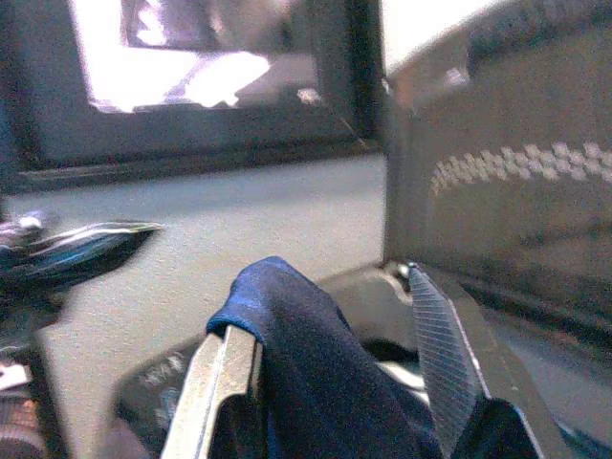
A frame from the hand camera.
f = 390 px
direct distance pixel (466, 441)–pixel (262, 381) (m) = 0.040
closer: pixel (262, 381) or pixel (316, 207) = pixel (262, 381)
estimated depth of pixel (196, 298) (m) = 0.598
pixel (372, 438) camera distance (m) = 0.096
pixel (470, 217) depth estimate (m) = 0.422
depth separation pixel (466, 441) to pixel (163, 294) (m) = 0.508
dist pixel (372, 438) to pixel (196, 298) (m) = 0.540
